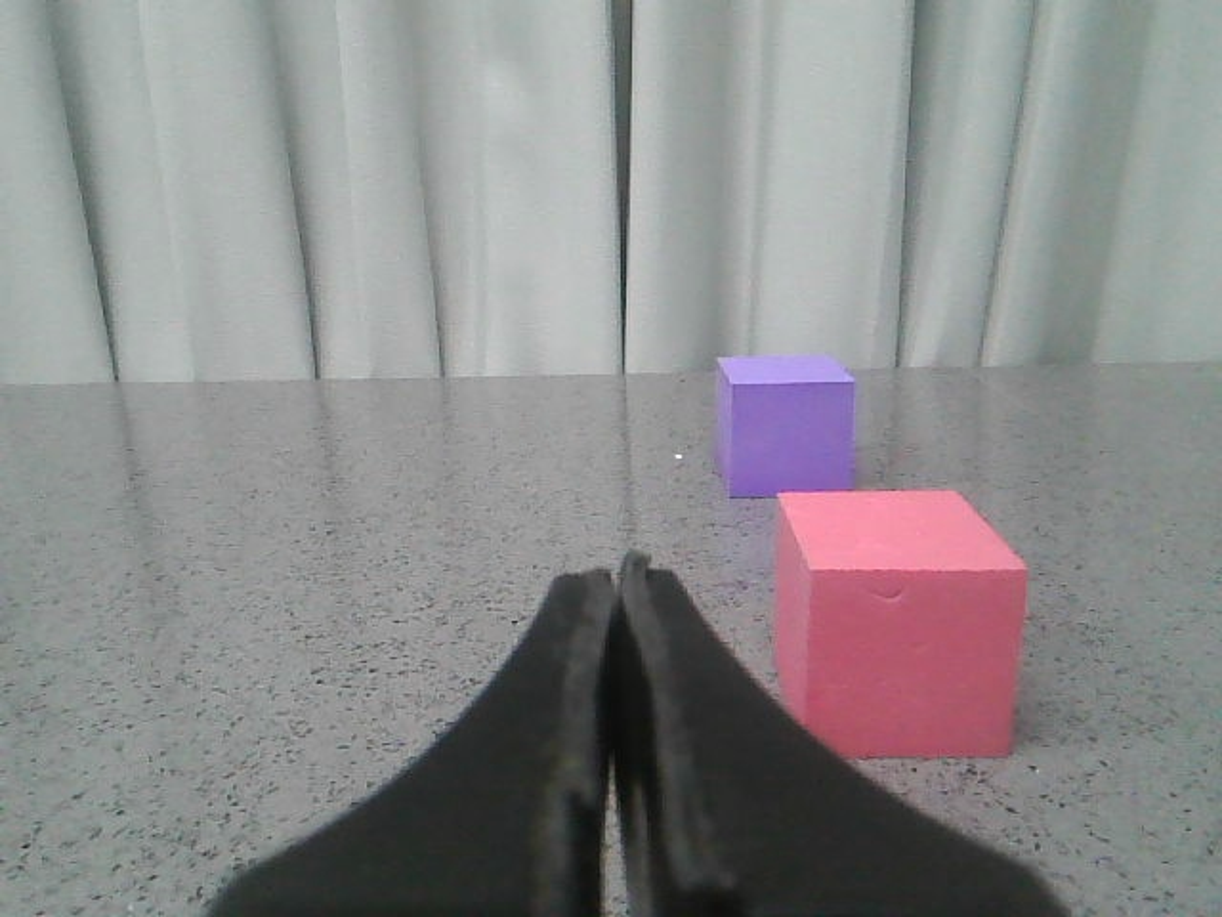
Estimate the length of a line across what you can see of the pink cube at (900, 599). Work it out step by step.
Real size ≈ 8.3 cm
Edges: (900, 491), (900, 755)
Size in pixels = 755 − 491 = 264 px
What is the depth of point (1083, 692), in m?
0.305
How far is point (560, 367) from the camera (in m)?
0.734
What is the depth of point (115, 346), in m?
0.730
